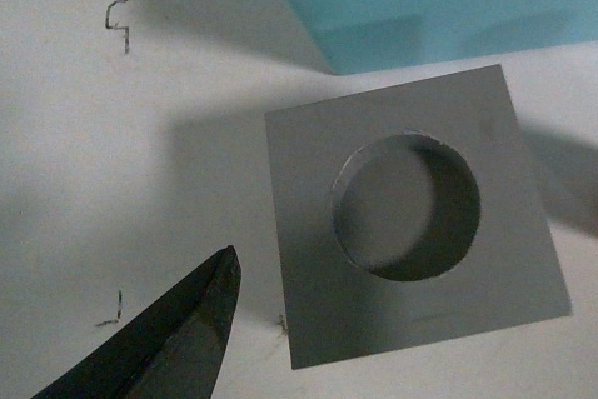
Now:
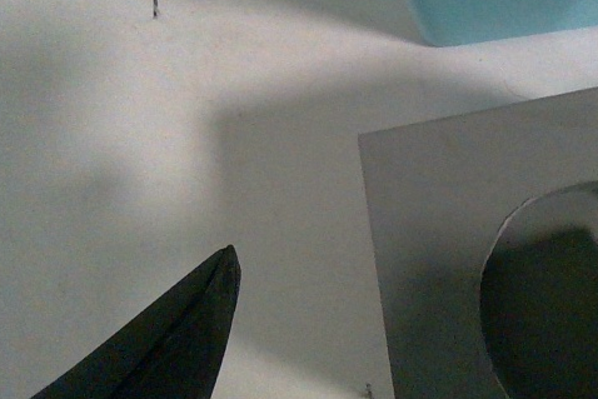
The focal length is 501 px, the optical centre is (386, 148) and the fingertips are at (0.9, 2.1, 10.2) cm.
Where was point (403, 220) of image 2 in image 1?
[289, 161]
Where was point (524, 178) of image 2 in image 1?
[361, 135]
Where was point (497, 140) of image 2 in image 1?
[346, 114]
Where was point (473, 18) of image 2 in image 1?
[354, 53]
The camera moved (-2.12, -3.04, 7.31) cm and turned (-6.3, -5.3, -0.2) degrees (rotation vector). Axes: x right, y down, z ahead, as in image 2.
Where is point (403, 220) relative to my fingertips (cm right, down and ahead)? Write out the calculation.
Same point in image 1: (289, 161)
Lens distortion: small
Corrected for the turn = (289, 161) rotated by (6.3, 5.3, 0.2) degrees = (336, 106)
Parallax in y = 106 - 220 = -114 px
Pixels from centre = 106 - 148 = -42 px
Depth = (focal length * move down - pixels from centre * move ahead) / parallax = (501 * (-3.04) - (-42) * 7.31) / (-114) = (-1523.04 - (-307.02)) / (-114) = -1216.02 / (-114) = 10.7 cm
Right of the camera = (x - centre x) * depth / focal length = (403 - 386) * 10.7 / 501 = 0.4 cm
Down from the camera = (y - centre y) * depth / focal length = (220 - 148) * 10.7 / 501 = 1.5 cm
Offset = (right, down, depth) - fingertips = (0.4, 1.5, 10.7) - (0.9, 2.1, 10.2) = (-0.5, -0.6, 0.5) cm
Between the fingers? maybe
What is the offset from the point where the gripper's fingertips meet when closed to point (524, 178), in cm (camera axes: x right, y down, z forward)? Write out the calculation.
Same point in image 1: (361, 135)
Lens distortion: small
Corrected for the turn = (361, 135) rotated by (6.3, 5.3, 0.2) degrees = (408, 79)
Parallax in x = 408 - 524 = -116 px
Pixels from centre = 408 - 386 = 22 px
Depth = (focal length * move right - pixels from centre * move ahead) / parallax = (501 * (-2.12) - 22 * 7.31) / (-116) = (-1062.12 - 160.82) / (-116) = -1222.94 / (-116) = 10.5 cm
Right of the camera = (x - centre x) * depth / focal length = (524 - 386) * 10.5 / 501 = 2.9 cm
Down from the camera = (y - centre y) * depth / focal length = (178 - 148) * 10.5 / 501 = 0.6 cm
Offset = (right, down, depth) - fingertips = (2.9, 0.6, 10.5) - (0.9, 2.1, 10.2) = (2.0, -1.5, 0.3) cm
Between the fingers? maybe
